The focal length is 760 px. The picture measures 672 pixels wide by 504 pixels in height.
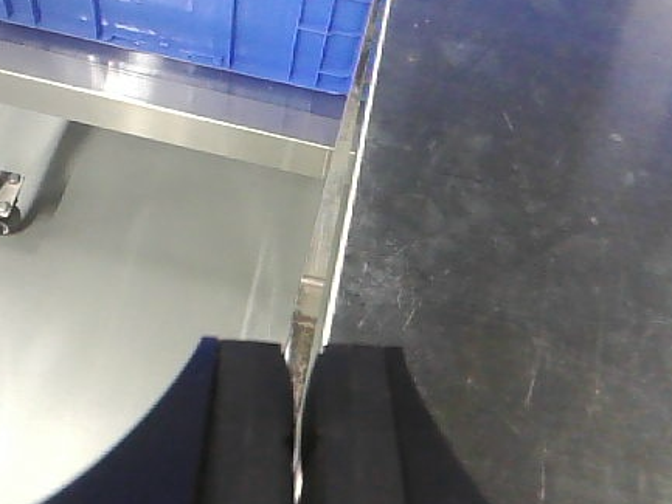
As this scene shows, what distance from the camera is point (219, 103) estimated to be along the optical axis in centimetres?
77.7

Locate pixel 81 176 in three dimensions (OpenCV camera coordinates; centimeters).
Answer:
(-40.0, -12.0, 118.7)

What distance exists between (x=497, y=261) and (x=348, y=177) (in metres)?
0.06

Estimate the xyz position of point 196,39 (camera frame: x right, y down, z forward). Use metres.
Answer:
(-0.141, -0.216, 0.770)

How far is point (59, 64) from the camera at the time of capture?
0.77 meters

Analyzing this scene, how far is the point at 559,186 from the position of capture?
0.887ft

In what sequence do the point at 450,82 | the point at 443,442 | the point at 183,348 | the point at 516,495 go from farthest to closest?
the point at 183,348 → the point at 450,82 → the point at 516,495 → the point at 443,442

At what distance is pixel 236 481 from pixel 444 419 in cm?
13.7

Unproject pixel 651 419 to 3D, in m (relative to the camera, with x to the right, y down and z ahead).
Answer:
(0.089, 0.047, 0.229)

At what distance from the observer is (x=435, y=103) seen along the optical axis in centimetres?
28.5

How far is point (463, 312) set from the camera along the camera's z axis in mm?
237

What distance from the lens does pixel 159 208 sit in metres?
1.18

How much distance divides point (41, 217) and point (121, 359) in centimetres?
26.4

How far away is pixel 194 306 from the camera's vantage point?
1114mm

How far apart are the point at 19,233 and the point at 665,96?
1.01 meters

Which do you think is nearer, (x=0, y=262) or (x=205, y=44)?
(x=205, y=44)

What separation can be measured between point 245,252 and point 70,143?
1.120ft

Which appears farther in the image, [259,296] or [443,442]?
[259,296]

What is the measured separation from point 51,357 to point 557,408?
938mm

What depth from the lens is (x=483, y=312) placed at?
23.9cm

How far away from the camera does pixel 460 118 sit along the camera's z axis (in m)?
0.28

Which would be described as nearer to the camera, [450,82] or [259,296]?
[450,82]

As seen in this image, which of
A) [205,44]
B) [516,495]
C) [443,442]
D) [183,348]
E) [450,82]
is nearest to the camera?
[443,442]
